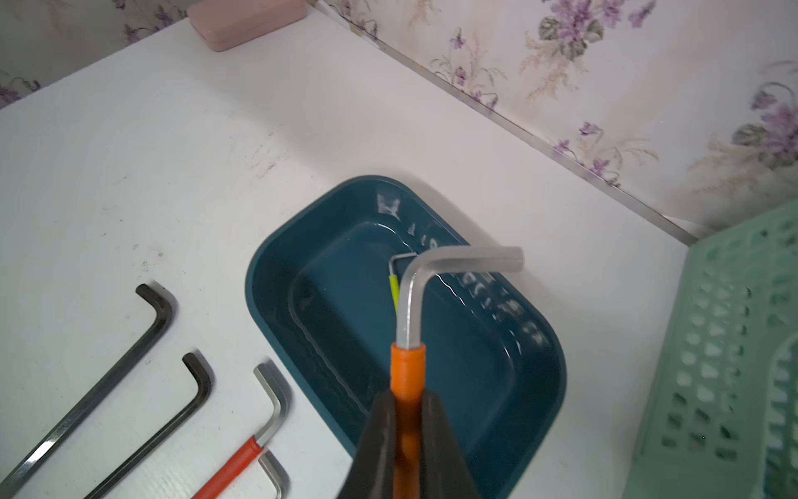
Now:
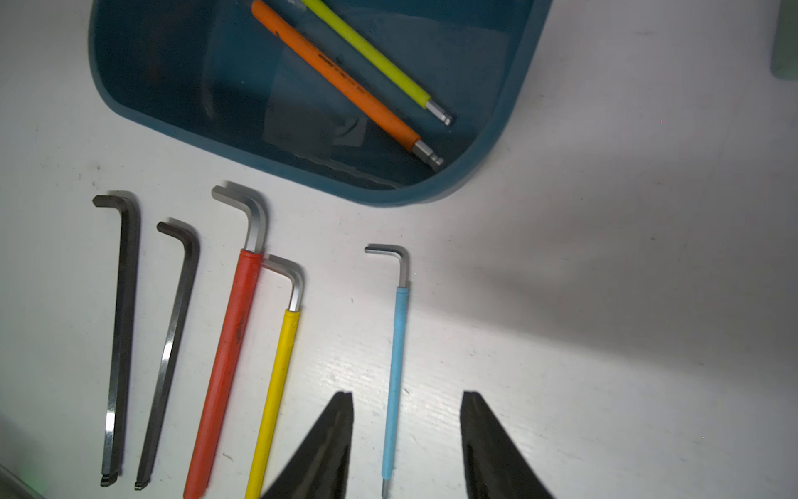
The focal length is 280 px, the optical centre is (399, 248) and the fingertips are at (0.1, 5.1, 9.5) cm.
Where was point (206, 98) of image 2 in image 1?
[292, 286]
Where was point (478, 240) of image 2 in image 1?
out of view
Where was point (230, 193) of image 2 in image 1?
[269, 379]
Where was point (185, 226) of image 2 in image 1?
[209, 373]
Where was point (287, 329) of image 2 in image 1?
out of view
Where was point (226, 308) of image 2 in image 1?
[203, 485]
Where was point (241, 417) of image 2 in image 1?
out of view
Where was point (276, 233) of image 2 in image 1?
[283, 433]
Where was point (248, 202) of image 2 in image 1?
[281, 399]
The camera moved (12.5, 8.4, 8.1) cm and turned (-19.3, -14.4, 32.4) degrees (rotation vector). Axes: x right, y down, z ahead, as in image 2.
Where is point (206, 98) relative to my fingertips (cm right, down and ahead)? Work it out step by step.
In image 1: (292, 286)
Lens distortion: small
Corrected for the turn = (292, 286) rotated by (19.3, 14.4, -32.4) degrees = (374, 225)
Shift in x = 374 - 206 = 168 px
Pixels from centre = 374 - 399 = -25 px
Depth = (focal length × move right - pixels from centre × move ahead) / shift = (280 × 12.5 - (-25) × 8.1) / 168 = (3500 - (-202.5)) / 168 = 3702.5 / 168 = 22.0 cm
Right of the camera ≈ -15.2 cm
Down from the camera ≈ -11.0 cm
Offset = (right, down, depth) - fingertips = (-15.2, -11.0, 22.0) - (0.1, 5.1, 9.5) = (-15.3, -16.1, 12.5) cm
Between the fingers? no
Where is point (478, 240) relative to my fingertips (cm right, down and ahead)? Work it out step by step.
In image 1: out of view, so can't triangulate
Estimated depth ≈ 16.3 cm
Right of the camera = (x - centre x) × depth / focal length = (478 - 399) × 16.3 / 280 = 4.6 cm
Down from the camera = (y - centre y) × depth / focal length = (240 - 248) × 16.3 / 280 = -0.5 cm
Offset = (right, down, depth) - fingertips = (4.6, -0.5, 16.3) - (0.1, 5.1, 9.5) = (4.5, -5.6, 6.8) cm
Between the fingers? no
